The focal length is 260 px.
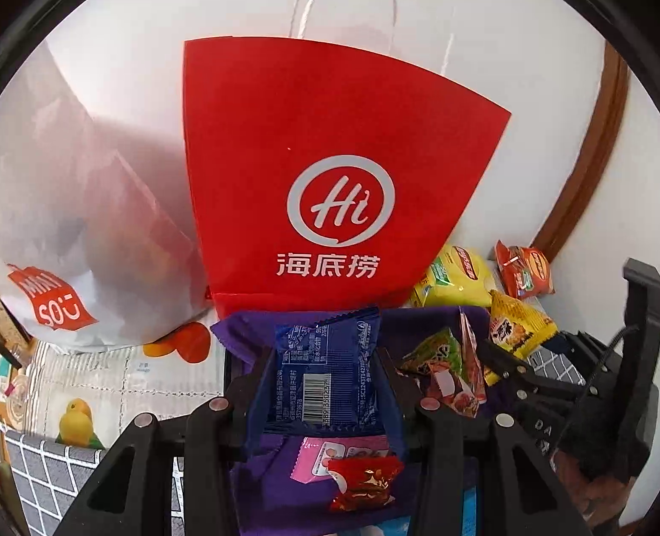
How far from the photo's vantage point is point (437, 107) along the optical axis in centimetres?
14.1

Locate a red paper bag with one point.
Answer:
(328, 171)

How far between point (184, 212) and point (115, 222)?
0.480 ft

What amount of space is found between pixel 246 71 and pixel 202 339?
0.254 m

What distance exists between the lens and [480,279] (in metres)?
0.361

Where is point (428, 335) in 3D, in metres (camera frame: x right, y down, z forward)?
(0.123, 0.082, 0.299)

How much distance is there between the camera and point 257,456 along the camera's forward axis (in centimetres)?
16.3

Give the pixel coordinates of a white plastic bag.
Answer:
(65, 231)

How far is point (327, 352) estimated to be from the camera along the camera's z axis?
10.9 cm

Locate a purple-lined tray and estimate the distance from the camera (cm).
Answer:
[252, 337], 24.1 cm

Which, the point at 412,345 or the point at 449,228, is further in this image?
the point at 412,345

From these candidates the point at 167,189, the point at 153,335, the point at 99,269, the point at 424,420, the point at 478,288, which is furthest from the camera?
the point at 478,288

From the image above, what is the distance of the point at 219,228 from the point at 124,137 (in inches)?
7.53

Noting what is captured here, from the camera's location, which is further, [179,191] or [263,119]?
[179,191]

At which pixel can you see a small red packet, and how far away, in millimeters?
(364,483), 135 millimeters

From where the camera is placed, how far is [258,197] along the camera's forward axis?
177 millimetres

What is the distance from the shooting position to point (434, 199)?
20.1 cm

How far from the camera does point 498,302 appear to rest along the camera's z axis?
0.608 feet

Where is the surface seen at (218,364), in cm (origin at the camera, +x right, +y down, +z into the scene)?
(-11.5, 9.8, 23.7)

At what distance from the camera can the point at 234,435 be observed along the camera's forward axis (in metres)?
0.061

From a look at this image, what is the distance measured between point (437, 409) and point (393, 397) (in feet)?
0.053

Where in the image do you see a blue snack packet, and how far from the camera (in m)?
(328, 367), 0.105 m

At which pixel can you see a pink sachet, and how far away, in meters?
(317, 458), 0.151 meters
